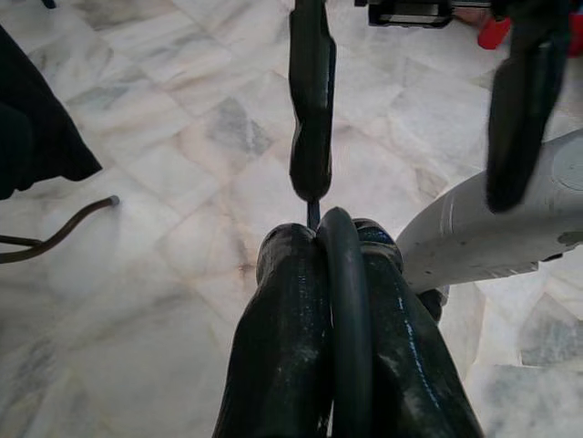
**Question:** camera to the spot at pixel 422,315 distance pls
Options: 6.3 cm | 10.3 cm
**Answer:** 6.3 cm

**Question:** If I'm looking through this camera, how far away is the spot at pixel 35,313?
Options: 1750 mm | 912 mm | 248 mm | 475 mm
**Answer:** 912 mm

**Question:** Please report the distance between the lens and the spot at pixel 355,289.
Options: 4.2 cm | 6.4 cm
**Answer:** 6.4 cm

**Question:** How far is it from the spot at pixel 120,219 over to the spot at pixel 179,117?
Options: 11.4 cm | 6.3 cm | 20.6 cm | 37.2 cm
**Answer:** 37.2 cm

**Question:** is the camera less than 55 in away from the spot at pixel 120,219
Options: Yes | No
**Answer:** Yes

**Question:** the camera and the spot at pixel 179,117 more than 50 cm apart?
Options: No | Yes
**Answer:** Yes

